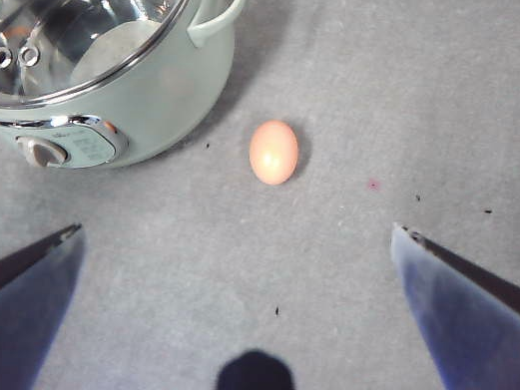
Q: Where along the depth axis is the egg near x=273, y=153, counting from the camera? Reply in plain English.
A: It's roughly 37.5 cm from the lens.
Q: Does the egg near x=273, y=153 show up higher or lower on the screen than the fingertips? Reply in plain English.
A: The egg near x=273, y=153 is higher in the photo.
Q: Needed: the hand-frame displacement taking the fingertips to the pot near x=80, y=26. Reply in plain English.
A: 17.2 cm to the left, 2.2 cm up and 36.2 cm forward, relative to the hand.
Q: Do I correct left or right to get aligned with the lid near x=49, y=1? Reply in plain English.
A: Left.
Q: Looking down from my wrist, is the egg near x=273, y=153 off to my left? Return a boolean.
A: False
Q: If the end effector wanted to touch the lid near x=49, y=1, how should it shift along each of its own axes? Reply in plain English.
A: The TCP reaches the lid near x=49, y=1 after a tool-frame translation of 19.2 cm to the left, 4.8 cm up and 34.3 cm forward.
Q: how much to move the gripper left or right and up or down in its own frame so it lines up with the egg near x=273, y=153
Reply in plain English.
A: The sideways and vertical offset from the gripper's axis to the egg near x=273, y=153 is 2.1 cm to the right and 6.6 cm down.
